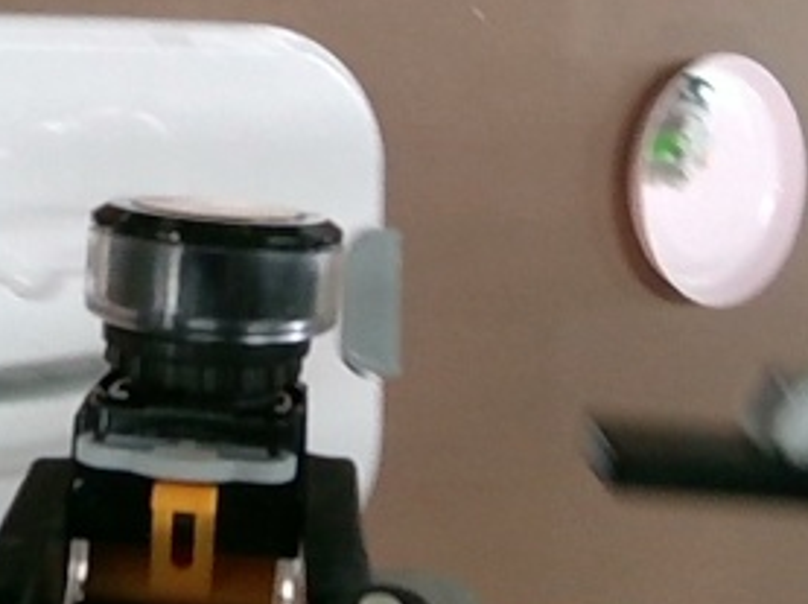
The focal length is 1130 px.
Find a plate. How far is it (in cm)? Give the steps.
Pixel: (719, 159)
Opposite edges: (702, 301), (733, 52)
Size in pixels = sqrt((733 - 702)^2 + (301 - 52)^2) = 251 px
True size: about 18.4 cm
Depth = focal length * true size / size in pixels = 1130 * 18.4 / 251 = 82.8 cm
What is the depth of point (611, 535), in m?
0.803
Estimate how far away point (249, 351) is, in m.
0.134
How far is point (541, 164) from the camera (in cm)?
75.4
